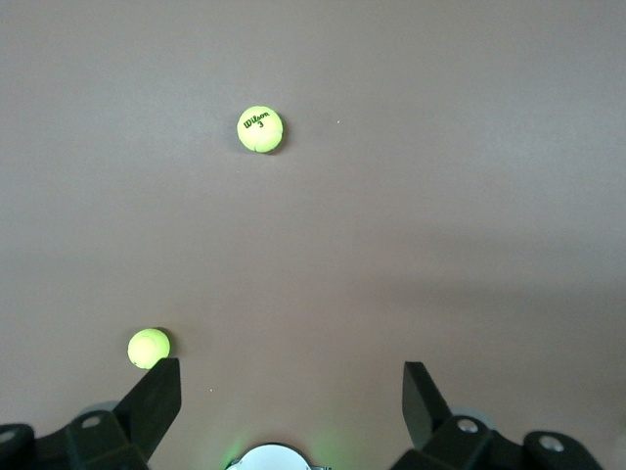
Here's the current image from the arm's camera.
Measured from the camera, the farther of the point at (379, 43) and the point at (74, 327) is the point at (74, 327).
The z-distance from the camera to the point at (471, 381) is 0.68 metres.
The distance separating the point at (471, 381) and the point at (74, 327) is roughly 0.73 metres.
In this image, the depth of the point at (408, 60) is roughly 0.59 metres.
The 3D distance between the point at (379, 43) and the point at (408, 60) comes to 0.05 metres.
The point at (121, 223) has a depth from the camera of 0.65 metres.
Looking through the camera, the point at (285, 149) is about 0.62 metres away.
